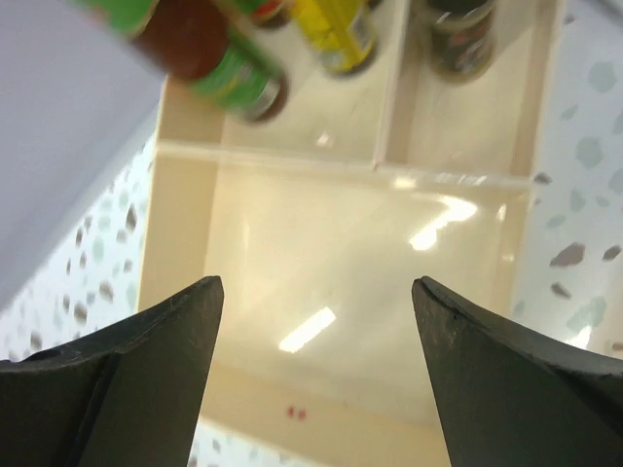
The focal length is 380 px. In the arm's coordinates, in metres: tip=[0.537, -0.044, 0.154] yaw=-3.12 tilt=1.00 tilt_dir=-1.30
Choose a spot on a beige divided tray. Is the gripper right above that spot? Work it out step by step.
Beige divided tray: at (392, 117)
Spot straight below the gripper: (383, 278)
Offset right in the image: about 0.020 m
Offset up in the image: about 0.088 m
Image right, in the arm's axes = (cos(yaw), sin(yaw)) = (cos(-3.12), sin(-3.12)) = (-1.000, -0.022)
Image up, in the arm's axes = (-sin(yaw), cos(yaw)) = (0.022, -1.000)
Move = offset right * image right + offset up * image up = 0.020 * (-1.000, -0.022) + 0.088 * (0.022, -1.000) = (-0.018, -0.088) m
Target = tip + move = (0.537, -0.044) + (-0.018, -0.088) = (0.519, -0.132) m
Distance to move = sqrt((-0.018)^2 + (-0.088)^2) = 0.090 m
Lined up (within 0.02 m)? 0.090 >= 0.02, so no
